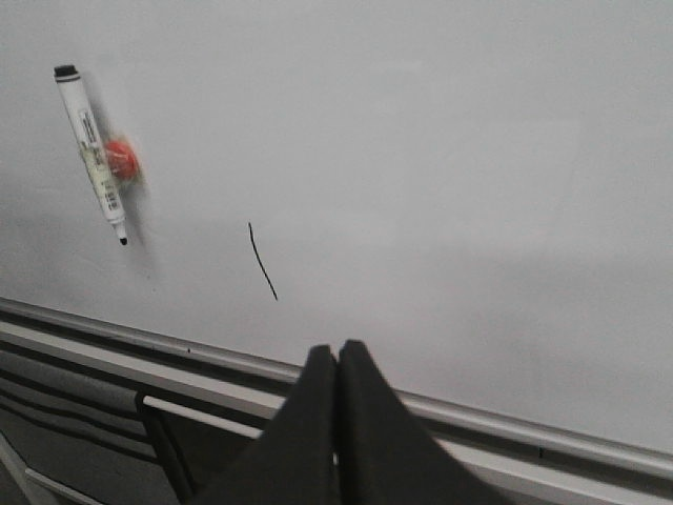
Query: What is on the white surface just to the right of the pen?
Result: A short black line
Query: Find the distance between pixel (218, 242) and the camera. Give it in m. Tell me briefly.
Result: Close to 0.385 meters.
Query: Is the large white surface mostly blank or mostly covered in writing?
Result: Mostly blank
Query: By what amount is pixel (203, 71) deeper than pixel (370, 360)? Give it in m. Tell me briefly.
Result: Around 0.215 meters, I think.
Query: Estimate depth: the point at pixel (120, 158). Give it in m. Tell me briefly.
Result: Close to 0.368 meters.
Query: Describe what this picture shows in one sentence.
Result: A marker pen is attached to a whiteboard beside a red object, with a short black line drawn nearby and a dark gripper at the bottom edge.
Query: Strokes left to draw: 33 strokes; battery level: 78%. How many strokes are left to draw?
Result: There are 33 strokes left to draw.
